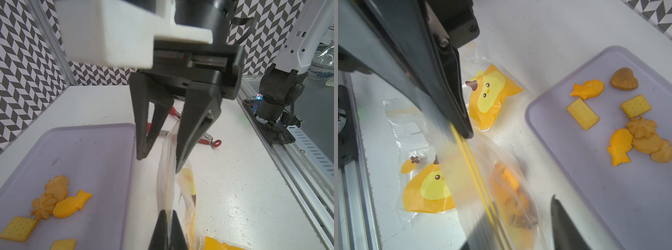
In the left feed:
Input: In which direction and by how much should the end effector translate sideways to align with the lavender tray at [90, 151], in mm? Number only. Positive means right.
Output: -174
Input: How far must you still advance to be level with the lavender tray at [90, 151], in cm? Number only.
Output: 23.6
